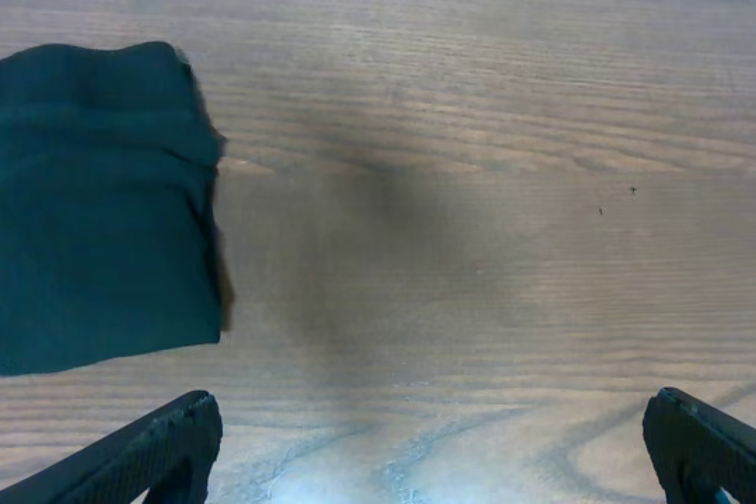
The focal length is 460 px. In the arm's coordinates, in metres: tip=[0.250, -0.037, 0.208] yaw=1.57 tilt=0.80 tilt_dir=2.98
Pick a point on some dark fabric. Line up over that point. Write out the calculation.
Dark fabric: at (102, 142)
Going straight down, the gripper lands at: (377, 409)
Offset right in the image ≈ -0.182 m
Offset up in the image ≈ 0.155 m
Image right, in the arm's axes = (cos(yaw), sin(yaw)) = (cos(1.57), sin(1.57)) = (0.001, 1.000)
Image up, in the arm's axes = (-sin(yaw), cos(yaw)) = (-1.000, 0.001)
Move = offset right · image right + offset up · image up = -0.182 · (0.001, 1.000) + 0.155 · (-1.000, 0.001) = (-0.155, -0.182) m
New position = tip + move = (0.250, -0.037) + (-0.155, -0.182) = (0.095, -0.219) m
Distance to move = √((-0.155)² + (-0.182)²) = 0.239 m
Lined up to begin with (within 0.02 m)? 0.239 ≥ 0.02, so no
